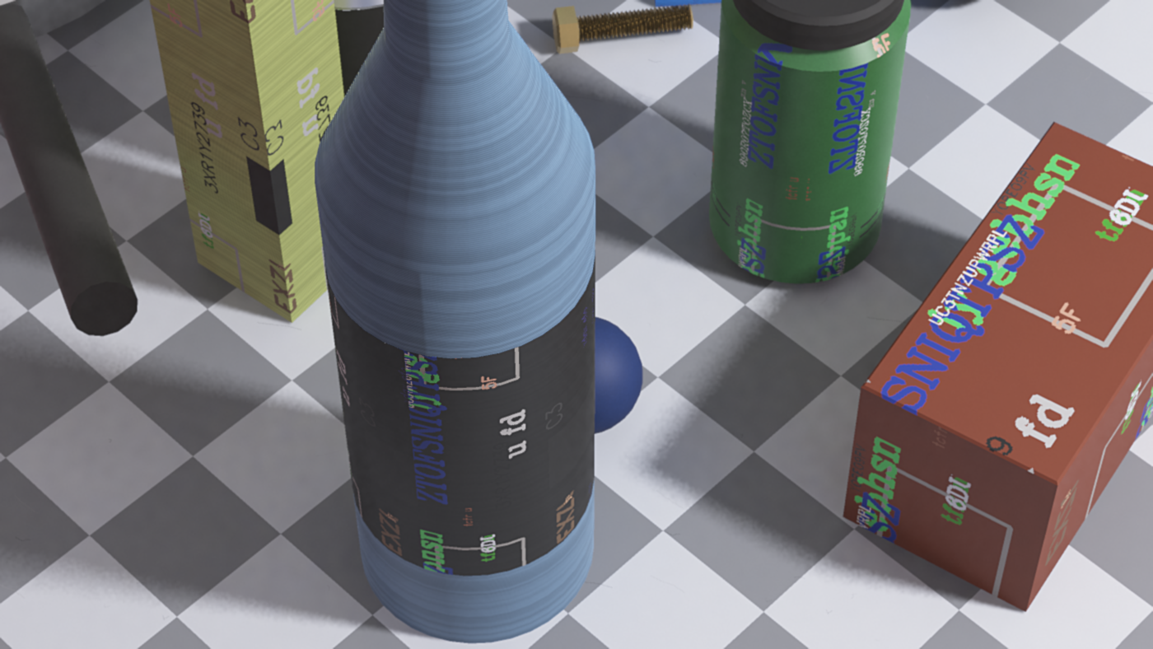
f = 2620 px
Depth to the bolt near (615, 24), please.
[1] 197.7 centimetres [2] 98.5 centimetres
2
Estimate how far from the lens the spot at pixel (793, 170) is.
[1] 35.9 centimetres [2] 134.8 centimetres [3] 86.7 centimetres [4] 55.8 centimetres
3
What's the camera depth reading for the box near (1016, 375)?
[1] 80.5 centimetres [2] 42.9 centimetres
1
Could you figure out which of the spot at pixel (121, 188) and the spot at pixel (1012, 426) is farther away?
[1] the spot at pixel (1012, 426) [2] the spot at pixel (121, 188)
2
